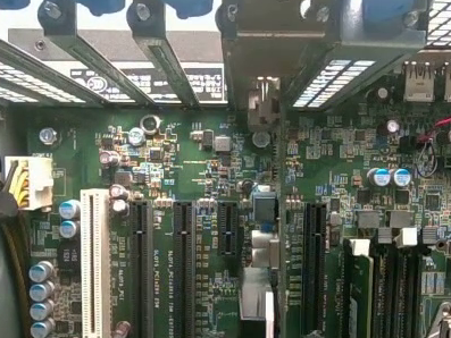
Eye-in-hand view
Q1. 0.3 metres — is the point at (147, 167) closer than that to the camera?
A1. yes

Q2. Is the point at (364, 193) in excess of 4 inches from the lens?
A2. yes

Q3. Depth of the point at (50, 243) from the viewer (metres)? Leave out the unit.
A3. 0.214

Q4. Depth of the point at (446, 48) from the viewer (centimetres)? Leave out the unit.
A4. 17.6

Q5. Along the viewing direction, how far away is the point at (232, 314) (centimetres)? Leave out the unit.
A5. 21.2

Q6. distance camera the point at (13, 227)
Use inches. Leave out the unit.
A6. 8.0

